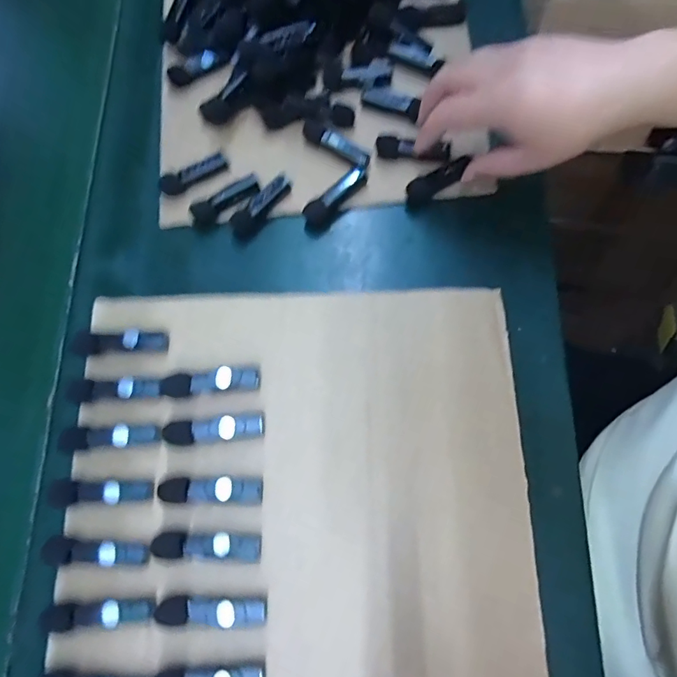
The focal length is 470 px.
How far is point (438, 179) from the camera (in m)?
0.39
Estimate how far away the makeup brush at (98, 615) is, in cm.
28.3
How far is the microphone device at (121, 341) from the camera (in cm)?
33.0
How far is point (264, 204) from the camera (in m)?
0.40
